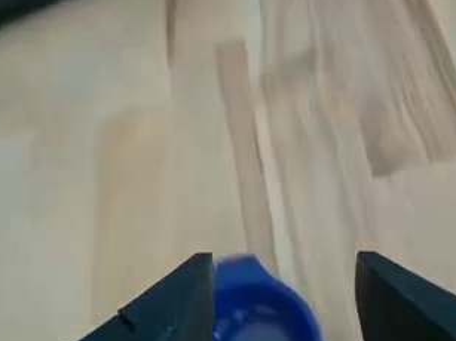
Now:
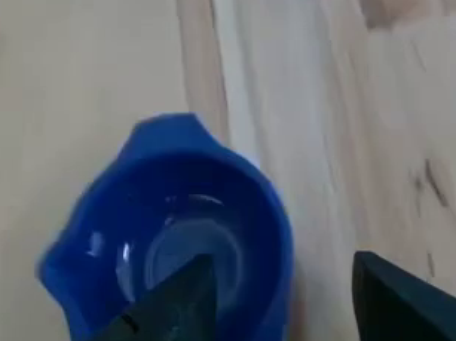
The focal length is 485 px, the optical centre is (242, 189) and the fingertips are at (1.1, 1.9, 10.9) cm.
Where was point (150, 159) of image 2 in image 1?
[223, 292]
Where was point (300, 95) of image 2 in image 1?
[325, 229]
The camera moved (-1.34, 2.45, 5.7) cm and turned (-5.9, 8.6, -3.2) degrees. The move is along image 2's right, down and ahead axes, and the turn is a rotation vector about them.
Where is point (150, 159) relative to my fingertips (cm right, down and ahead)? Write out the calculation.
In image 1: (223, 292)
Lens distortion: small
Without the rotation = (223, 292) rotated by (5.9, -8.6, 3.2) degrees = (146, 239)
Disparity in y = 239 − 159 = 80 px
Pixels from centre = 239 − 189 = 50 px
Depth = (focal length × move down − pixels from centre × move ahead) ÷ disparity = (485 × 2.45 − 50 × 5.7) ÷ 80 = (1188.25 − 285) ÷ 80 = 903.25 ÷ 80 = 11.3 cm
Right of the camera = (x − centre x) × depth ÷ focal length = (150 − 242) × 11.3 ÷ 485 = -2.1 cm
Down from the camera = (y − centre y) × depth ÷ focal length = (159 − 189) × 11.3 ÷ 485 = -0.7 cm
Offset = (right, down, depth) − fingertips = (-2.1, -0.7, 11.3) − (1.1, 1.9, 10.9) = (-3.2, -2.6, 0.4) cm
Would closing now pinch that exact spot? no
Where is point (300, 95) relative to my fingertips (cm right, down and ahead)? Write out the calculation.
In image 1: (325, 229)
Lens distortion: small
Without the rotation = (325, 229) rotated by (5.9, -8.6, 3.2) degrees = (250, 181)
Disparity in y = 181 − 95 = 86 px
Pixels from centre = 181 − 189 = -8 px
Depth = (focal length × move down − pixels from centre × move ahead) ÷ disparity = (485 × 2.45 − (-8) × 5.7) ÷ 86 = (1188.25 − (-45.6)) ÷ 86 = 1233.85 ÷ 86 = 14.3 cm
Right of the camera = (x − centre x) × depth ÷ focal length = (300 − 242) × 14.3 ÷ 485 = 1.7 cm
Down from the camera = (y − centre y) × depth ÷ focal length = (95 − 189) × 14.3 ÷ 485 = -2.8 cm
Offset = (right, down, depth) − fingertips = (1.7, -2.8, 14.3) − (1.1, 1.9, 10.9) = (0.6, -4.7, 3.4) cm
Would closing now pinch that exact spot? no
